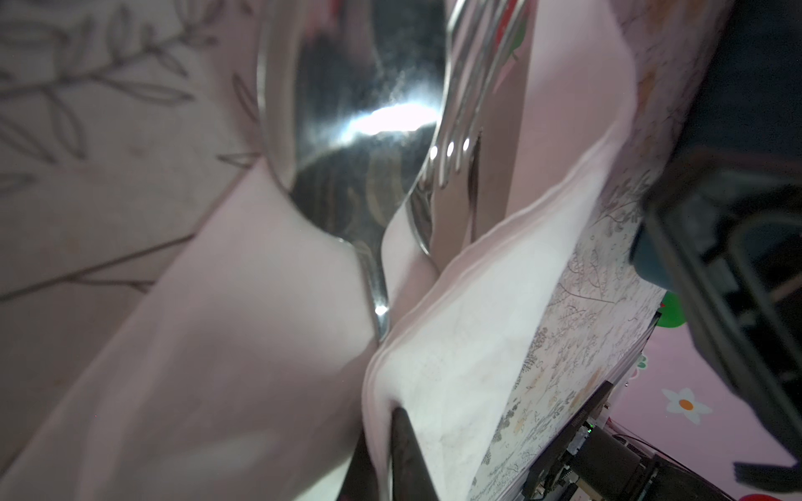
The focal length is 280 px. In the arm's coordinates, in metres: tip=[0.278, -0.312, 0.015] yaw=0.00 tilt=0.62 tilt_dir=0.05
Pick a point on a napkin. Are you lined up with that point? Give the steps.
Napkin: pixel (218, 397)
Where the gripper would land if lowered vertically: (377, 413)
Error right in the image ≈ -0.041 m
Error up in the image ≈ 0.035 m
Image right, in the arm's axes = (cos(yaw), sin(yaw)) = (cos(0.00), sin(0.00)) = (1.000, 0.000)
Image up, in the arm's axes = (-sin(yaw), cos(yaw)) = (0.000, 1.000)
Move = error right × image right + error up × image up = -0.041 × (1.000, 0.000) + 0.035 × (0.000, 1.000) = (-0.041, 0.035) m
New position = tip + move = (0.278, -0.312) + (-0.041, 0.035) = (0.237, -0.277) m
Distance to move = √((-0.041)² + 0.035²) = 0.054 m
Lined up (within 0.02 m)? 0.054 ≥ 0.02, so no
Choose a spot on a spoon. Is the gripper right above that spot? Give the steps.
Spoon: pixel (363, 173)
Where the gripper would land if lowered vertically: (377, 413)
Error right in the image ≈ -0.007 m
Error up in the image ≈ 0.077 m
Image right, in the arm's axes = (cos(yaw), sin(yaw)) = (cos(0.00), sin(0.00)) = (1.000, 0.000)
Image up, in the arm's axes = (-sin(yaw), cos(yaw)) = (0.000, 1.000)
Move = error right × image right + error up × image up = -0.007 × (1.000, 0.000) + 0.077 × (0.000, 1.000) = (-0.007, 0.077) m
New position = tip + move = (0.278, -0.312) + (-0.007, 0.077) = (0.271, -0.235) m
Distance to move = √((-0.007)² + 0.077²) = 0.077 m
Lined up (within 0.02 m)? 0.077 ≥ 0.02, so no
